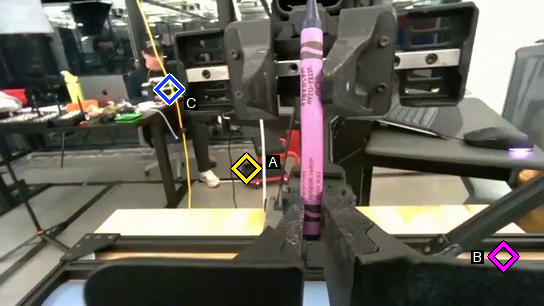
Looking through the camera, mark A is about 243.7 cm away.
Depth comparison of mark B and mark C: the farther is mark C.
